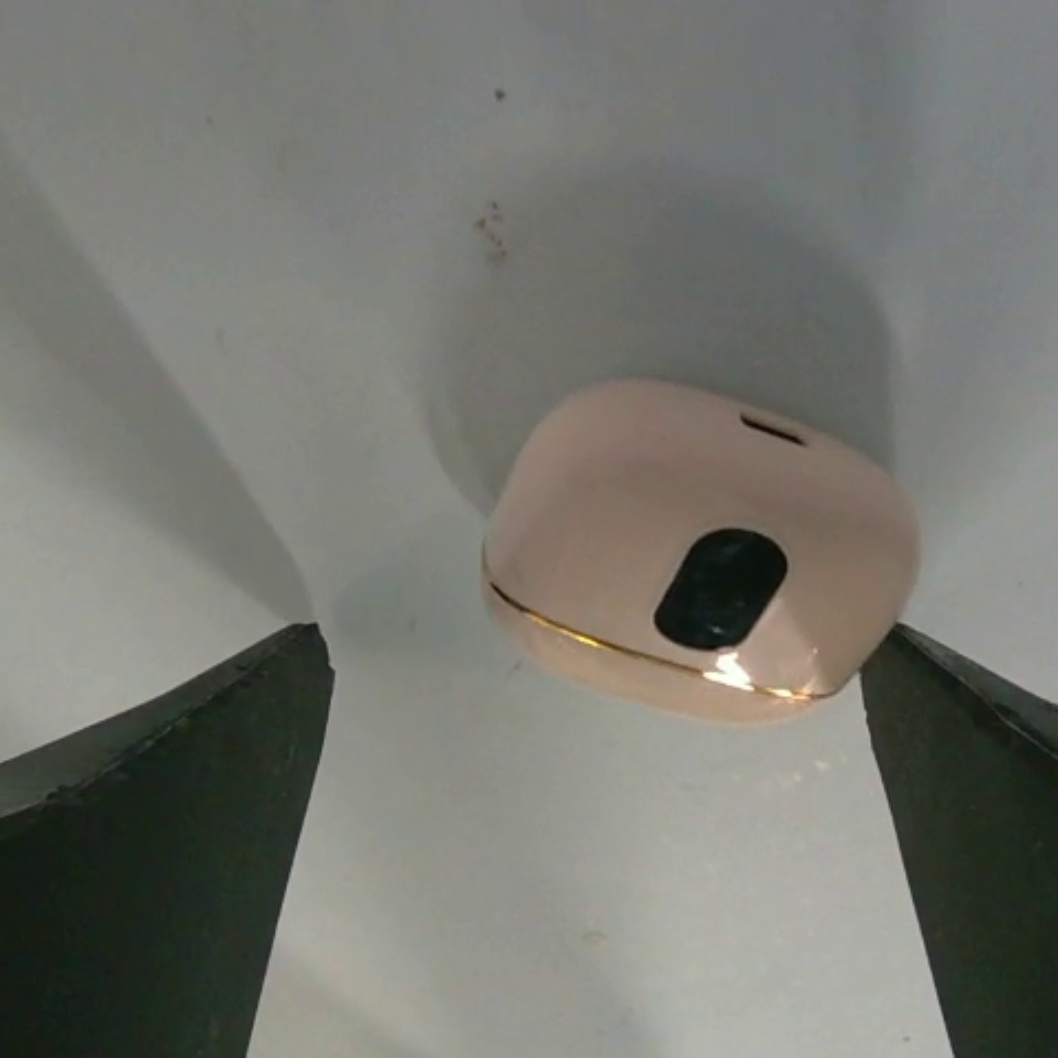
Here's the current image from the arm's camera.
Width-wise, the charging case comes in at 5.1 centimeters.
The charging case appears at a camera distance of 11.0 centimeters.
